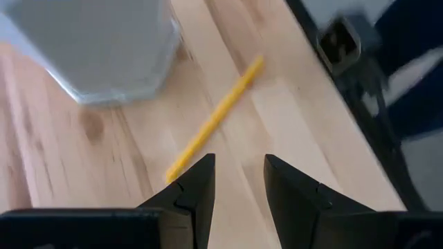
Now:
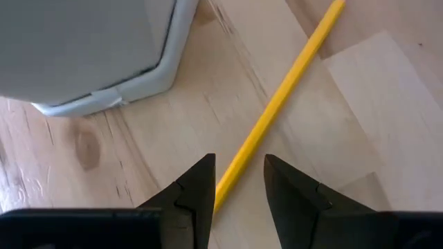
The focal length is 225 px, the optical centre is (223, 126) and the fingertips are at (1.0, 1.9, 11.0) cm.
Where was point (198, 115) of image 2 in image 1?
[171, 115]
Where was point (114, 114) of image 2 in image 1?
[116, 109]
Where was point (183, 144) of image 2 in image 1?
[161, 132]
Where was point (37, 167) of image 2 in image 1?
[55, 139]
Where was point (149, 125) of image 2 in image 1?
[139, 119]
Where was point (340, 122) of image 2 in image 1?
[256, 131]
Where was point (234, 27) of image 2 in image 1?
[199, 65]
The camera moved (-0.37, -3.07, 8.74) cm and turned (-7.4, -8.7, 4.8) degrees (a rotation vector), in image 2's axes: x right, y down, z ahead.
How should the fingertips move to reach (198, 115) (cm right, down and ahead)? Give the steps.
In image 1: (171, 115)
Lens distortion: small
Corrected for the turn = (171, 115) rotated by (7.4, 8.7, -4.8) degrees = (204, 89)
Disparity in y = 89 - 115 = -26 px
Pixels from centre = 89 - 126 = -37 px
Depth = (focal length × move down - pixels from centre × move ahead) / disparity = (225 × (-3.07) - (-37) × 8.74) / (-26) = (-690.75 - (-323.38)) / (-26) = -367.37 / (-26) = 14.1 cm
Right of the camera = (x - centre x) × depth / focal length = (198 - 223) × 14.1 / 225 = -1.6 cm
Down from the camera = (y - centre y) × depth / focal length = (115 - 126) × 14.1 / 225 = -0.7 cm
From the fingertips = (right, down, depth) - fingertips = (-1.6, -0.7, 14.1) - (1.0, 1.9, 11.0) = (-2.6, -2.6, 3.1) cm
If I closed now, would that point be between the fingertips? no
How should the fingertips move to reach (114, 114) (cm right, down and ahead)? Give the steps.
In image 1: (116, 109)
Lens distortion: small
Corrected for the turn = (116, 109) rotated by (7.4, 8.7, -4.8) degrees = (152, 88)
Disparity in x = 152 - 114 = 38 px
Pixels from centre = 152 - 223 = -71 px
Depth = (focal length × move right - pixels from centre × move ahead) / disparity = (225 × (-0.37) - (-71) × 8.74) / 38 = (-83.25 - (-620.54)) / 38 = 537.29 / 38 = 14.1 cm
Right of the camera = (x - centre x) × depth / focal length = (114 - 223) × 14.1 / 225 = -6.8 cm
Down from the camera = (y - centre y) × depth / focal length = (114 - 126) × 14.1 / 225 = -0.8 cm
From the fingertips = (right, down, depth) - fingertips = (-6.8, -0.8, 14.1) - (1.0, 1.9, 11.0) = (-7.8, -2.7, 3.1) cm
If I closed now, would that point be between the fingertips? no
